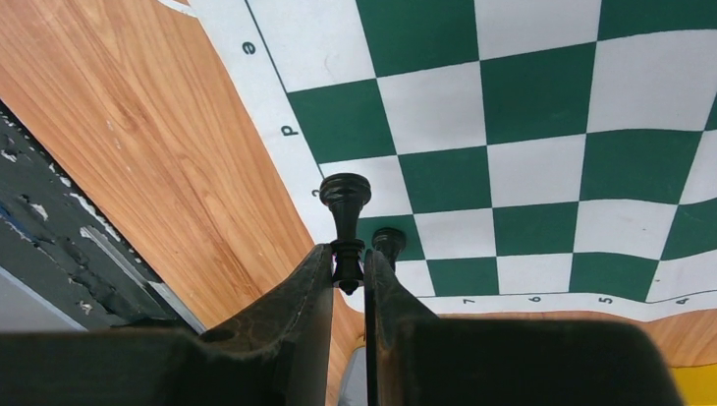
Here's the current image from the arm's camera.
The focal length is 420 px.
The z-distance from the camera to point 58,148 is 21.2 cm.
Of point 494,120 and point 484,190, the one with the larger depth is point 484,190.
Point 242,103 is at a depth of 17.5 cm.
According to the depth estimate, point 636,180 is 17.0 cm from the camera.
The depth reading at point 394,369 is 4.0 cm.
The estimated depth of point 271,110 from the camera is 17.4 cm.
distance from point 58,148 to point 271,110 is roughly 12.1 cm
